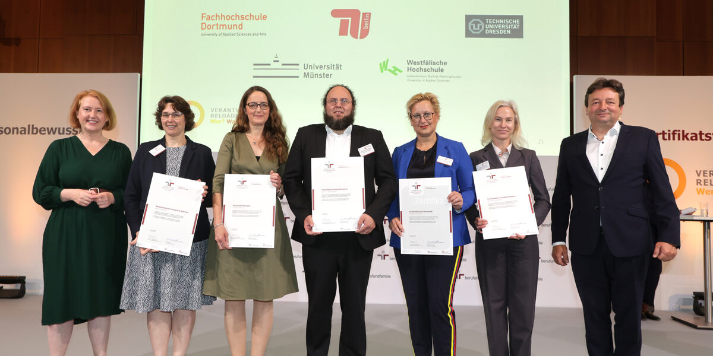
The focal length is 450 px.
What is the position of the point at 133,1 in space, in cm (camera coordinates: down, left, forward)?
(-231, 291, 581)

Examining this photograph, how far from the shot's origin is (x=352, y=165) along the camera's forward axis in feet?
8.00

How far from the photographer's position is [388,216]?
2.66 m

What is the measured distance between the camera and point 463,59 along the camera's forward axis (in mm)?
4895

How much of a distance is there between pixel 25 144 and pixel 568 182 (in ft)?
20.0

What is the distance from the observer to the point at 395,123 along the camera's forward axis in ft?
16.2

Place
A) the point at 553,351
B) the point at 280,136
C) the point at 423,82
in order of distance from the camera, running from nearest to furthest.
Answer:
the point at 280,136
the point at 553,351
the point at 423,82

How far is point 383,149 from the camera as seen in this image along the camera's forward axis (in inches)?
101

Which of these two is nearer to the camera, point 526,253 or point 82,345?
point 526,253

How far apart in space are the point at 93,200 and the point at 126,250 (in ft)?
1.19

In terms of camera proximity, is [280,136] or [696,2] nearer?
[280,136]

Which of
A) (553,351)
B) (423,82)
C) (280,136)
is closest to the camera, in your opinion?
(280,136)

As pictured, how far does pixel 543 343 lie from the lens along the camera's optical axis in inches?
143

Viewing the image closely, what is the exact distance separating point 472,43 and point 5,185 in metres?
5.82

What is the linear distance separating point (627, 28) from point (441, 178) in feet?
15.3

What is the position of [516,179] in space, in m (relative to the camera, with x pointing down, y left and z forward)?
(0.01, -0.89, 2.50)

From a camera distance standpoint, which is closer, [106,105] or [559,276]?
[106,105]

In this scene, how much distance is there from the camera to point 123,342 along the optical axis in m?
3.54

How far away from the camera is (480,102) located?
16.1ft

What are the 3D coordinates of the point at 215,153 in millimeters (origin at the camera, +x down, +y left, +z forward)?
(-277, 1625, 5129)

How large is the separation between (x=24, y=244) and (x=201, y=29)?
340 centimetres

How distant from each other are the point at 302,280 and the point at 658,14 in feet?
18.4

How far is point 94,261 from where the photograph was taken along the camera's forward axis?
2.49 m
